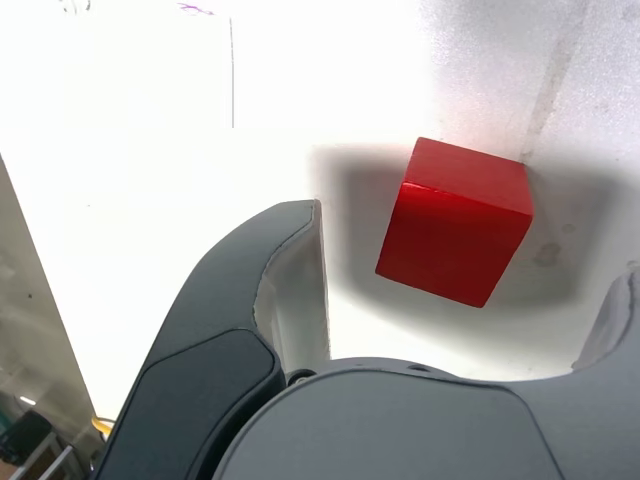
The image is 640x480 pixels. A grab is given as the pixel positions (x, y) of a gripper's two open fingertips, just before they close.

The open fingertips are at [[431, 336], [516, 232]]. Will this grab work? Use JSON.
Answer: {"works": false, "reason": "finger_hits_object"}

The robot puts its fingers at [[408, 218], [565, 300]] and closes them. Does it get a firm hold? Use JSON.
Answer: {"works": false, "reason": "finger_hits_object"}

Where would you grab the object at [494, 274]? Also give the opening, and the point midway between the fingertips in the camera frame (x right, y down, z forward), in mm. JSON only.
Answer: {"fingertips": [[372, 183], [533, 230]], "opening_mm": 63, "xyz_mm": [52, -13, 151]}

